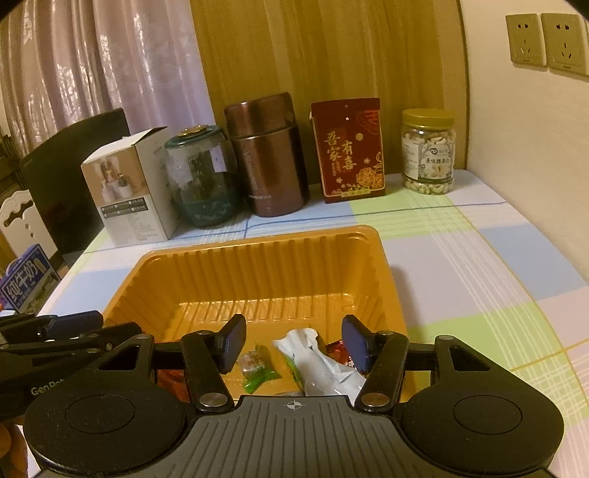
point (x=438, y=442) or point (x=470, y=281) nearer camera ... point (x=438, y=442)
Euclidean point (x=470, y=281)–point (x=318, y=364) (mm) ... 199
distance from camera to point (x=217, y=35) (mm) ... 356
farther of point (x=318, y=364) and point (x=228, y=83) ... point (x=228, y=83)
range to point (x=184, y=67) (mm) ... 1032
range point (x=438, y=442) to point (x=184, y=67) (mm) ... 1480
point (x=250, y=53) distance from lens (mm) ... 381
